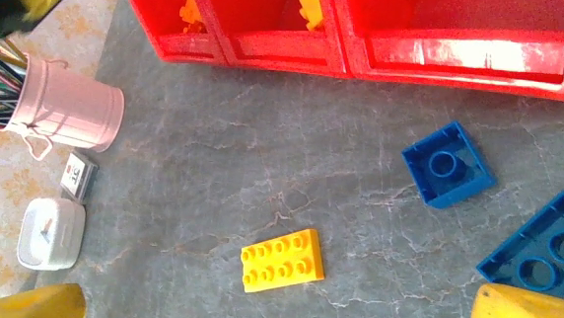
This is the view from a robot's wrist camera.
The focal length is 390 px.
[request] A person faces the camera. To push the yellow block seen at x=288, y=260 toward the small blue brick seen at x=448, y=168, which way should they slide it, their left or right?
[reply] left
[request] In image terms, which way, left or right, should the gripper shift to go from the studded blue brick seen at x=544, y=257 over to the small blue brick seen at x=448, y=168?
[reply] left
[request] A time-of-flight sensor at the camera times light round trips. Which gives the shorter round trip: the yellow block seen at x=288, y=260 or the studded blue brick seen at x=544, y=257?
[reply] the studded blue brick
[request] After a quarter turn counterclockwise, is the studded blue brick seen at x=544, y=257 below or above the yellow block seen at x=288, y=260?
[reply] above
